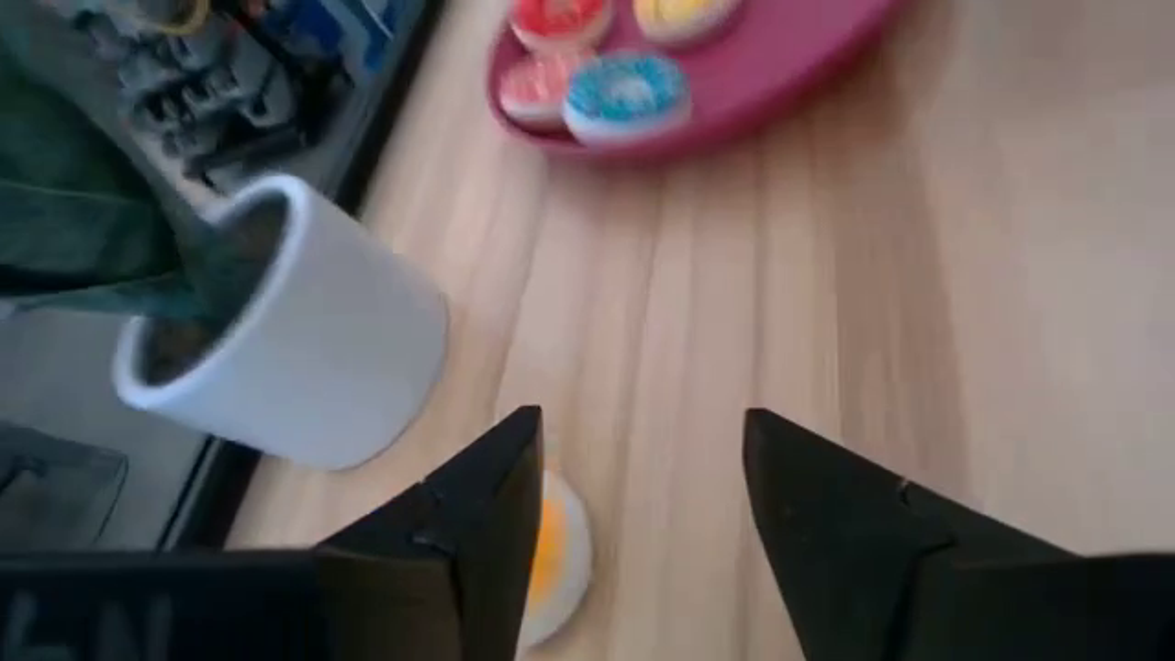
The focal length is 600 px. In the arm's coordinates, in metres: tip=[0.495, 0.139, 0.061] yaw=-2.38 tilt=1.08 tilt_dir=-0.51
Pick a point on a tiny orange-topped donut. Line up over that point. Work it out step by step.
Tiny orange-topped donut: pixel (557, 548)
Where the gripper would land: (745, 537)
Offset right in the picture ~ -0.047 m
Offset up in the picture ~ 0.000 m
Picture right, in the arm's axes = (cos(yaw), sin(yaw)) = (cos(-2.38), sin(-2.38)) = (-0.724, -0.690)
Picture up, in the arm's axes = (-sin(yaw), cos(yaw)) = (0.690, -0.724)
Move = offset right * picture right + offset up * picture up = -0.047 * (-0.724, -0.690) + 0.000 * (0.690, -0.724) = (0.034, 0.032) m
Goal = tip + move = (0.495, 0.139) + (0.034, 0.032) = (0.529, 0.171) m
Distance to move = sqrt(0.034**2 + 0.032**2) = 0.047 m
Lined up before moving (within 0.02 m)? 0.047 >= 0.02, so no
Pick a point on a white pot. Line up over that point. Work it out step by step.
White pot: pixel (276, 342)
Where the gripper would land: (745, 537)
Offset right in the picture ~ -0.123 m
Offset up in the picture ~ 0.062 m
Picture right, in the arm's axes = (cos(yaw), sin(yaw)) = (cos(-2.38), sin(-2.38)) = (-0.724, -0.690)
Picture up, in the arm's axes = (-sin(yaw), cos(yaw)) = (0.690, -0.724)
Move = offset right * picture right + offset up * picture up = -0.123 * (-0.724, -0.690) + 0.062 * (0.690, -0.724) = (0.132, 0.040) m
Goal = tip + move = (0.495, 0.139) + (0.132, 0.040) = (0.627, 0.179) m
Distance to move = sqrt(0.132**2 + 0.040**2) = 0.138 m
Lined up before moving (within 0.02 m)? 0.138 >= 0.02, so no
